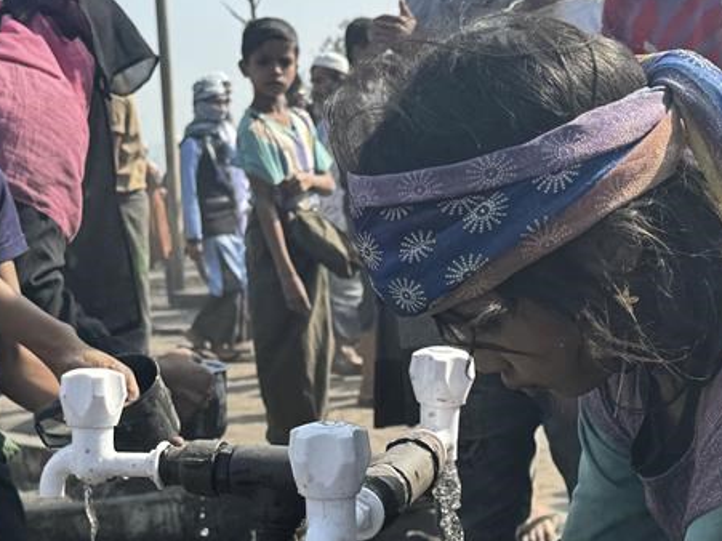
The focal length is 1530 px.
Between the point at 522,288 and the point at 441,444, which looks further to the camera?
the point at 441,444

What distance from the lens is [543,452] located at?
7.45 meters

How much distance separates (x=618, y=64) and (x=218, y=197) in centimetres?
995

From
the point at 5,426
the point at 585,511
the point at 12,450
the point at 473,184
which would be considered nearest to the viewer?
the point at 473,184

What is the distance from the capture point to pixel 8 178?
10.8 ft

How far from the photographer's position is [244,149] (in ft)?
24.0

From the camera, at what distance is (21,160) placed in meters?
3.32

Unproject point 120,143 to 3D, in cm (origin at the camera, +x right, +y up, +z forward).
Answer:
(-113, 60, 721)

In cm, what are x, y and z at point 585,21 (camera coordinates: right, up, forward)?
(49, 55, 347)

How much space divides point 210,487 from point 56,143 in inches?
67.3

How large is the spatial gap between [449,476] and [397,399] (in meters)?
2.29

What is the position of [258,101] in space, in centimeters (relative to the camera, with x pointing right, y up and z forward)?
(-52, 85, 775)

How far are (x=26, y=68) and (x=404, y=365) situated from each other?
4.65 feet

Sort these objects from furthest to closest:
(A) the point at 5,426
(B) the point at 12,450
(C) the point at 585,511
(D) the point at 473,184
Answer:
(A) the point at 5,426 → (B) the point at 12,450 → (C) the point at 585,511 → (D) the point at 473,184

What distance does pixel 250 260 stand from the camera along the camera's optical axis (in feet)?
22.3

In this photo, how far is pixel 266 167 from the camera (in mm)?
7184

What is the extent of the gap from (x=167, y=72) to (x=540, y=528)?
11071 mm

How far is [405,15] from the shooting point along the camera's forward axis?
478 cm

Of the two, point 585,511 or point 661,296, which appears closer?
point 661,296

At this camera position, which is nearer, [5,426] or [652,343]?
[652,343]

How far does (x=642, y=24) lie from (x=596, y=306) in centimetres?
137

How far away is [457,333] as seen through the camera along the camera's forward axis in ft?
5.32

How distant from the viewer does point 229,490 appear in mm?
1877
